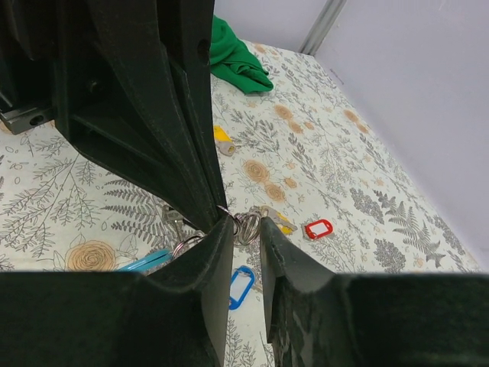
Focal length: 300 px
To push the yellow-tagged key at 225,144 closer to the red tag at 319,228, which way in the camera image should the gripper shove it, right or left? Right
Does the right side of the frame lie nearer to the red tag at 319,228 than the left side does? Yes
